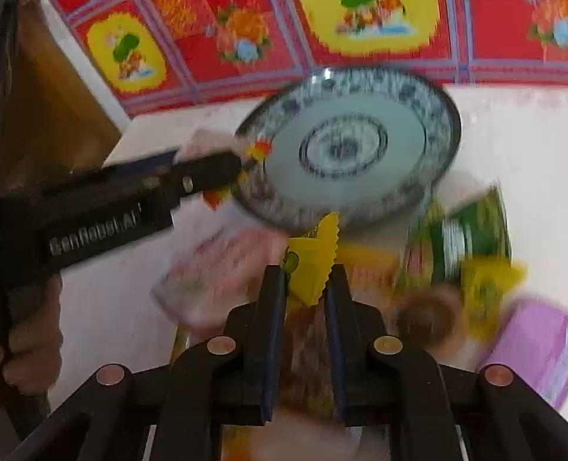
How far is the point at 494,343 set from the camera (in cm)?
14.3

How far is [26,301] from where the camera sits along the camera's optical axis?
0.399 ft

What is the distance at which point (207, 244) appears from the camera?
213 mm

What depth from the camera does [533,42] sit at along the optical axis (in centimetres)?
20.9

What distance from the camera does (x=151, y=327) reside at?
232 mm

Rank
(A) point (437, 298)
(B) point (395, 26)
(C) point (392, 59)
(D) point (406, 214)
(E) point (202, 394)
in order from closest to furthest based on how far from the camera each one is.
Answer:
(E) point (202, 394), (A) point (437, 298), (D) point (406, 214), (B) point (395, 26), (C) point (392, 59)

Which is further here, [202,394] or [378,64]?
[378,64]

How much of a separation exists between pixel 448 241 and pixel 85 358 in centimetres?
26.0

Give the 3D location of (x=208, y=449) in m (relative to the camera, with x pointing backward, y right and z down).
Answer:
(-0.055, -0.014, 0.039)

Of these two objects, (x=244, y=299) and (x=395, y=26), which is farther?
(x=395, y=26)

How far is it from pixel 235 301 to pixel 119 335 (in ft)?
0.411

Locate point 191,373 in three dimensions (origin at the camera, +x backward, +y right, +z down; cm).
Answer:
(-7.4, -2.1, 3.2)

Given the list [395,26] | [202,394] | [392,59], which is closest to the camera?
[202,394]

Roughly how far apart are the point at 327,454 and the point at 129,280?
0.193 metres

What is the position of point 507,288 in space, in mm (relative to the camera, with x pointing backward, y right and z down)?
(-140, 100, 30)

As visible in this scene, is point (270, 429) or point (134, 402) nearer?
point (134, 402)

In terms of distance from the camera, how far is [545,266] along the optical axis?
0.159 metres

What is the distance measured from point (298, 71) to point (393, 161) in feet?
0.499

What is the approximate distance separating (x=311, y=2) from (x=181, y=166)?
198mm

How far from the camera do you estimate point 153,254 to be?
0.271 meters

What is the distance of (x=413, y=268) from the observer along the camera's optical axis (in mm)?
166

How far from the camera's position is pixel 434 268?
16.0 centimetres

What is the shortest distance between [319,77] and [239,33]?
0.091 m
